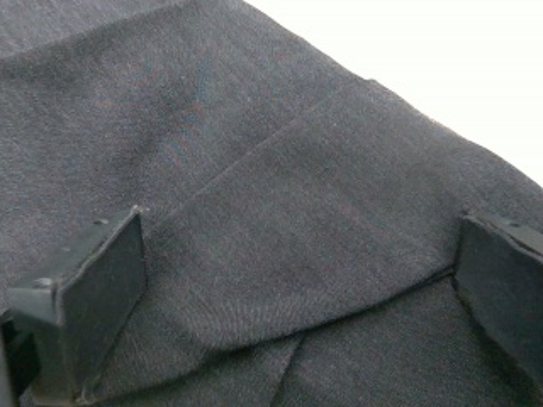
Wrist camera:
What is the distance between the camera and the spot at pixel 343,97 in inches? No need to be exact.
approx. 5 inches
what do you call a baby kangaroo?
a joey
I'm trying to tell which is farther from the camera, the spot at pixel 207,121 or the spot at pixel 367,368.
the spot at pixel 207,121
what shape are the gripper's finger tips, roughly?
blocky, with flat faces
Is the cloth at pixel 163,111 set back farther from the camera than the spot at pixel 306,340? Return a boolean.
true
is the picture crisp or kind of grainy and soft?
kind of grainy and soft
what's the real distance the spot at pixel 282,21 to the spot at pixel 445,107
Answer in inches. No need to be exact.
approx. 3 inches
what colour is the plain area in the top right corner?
white
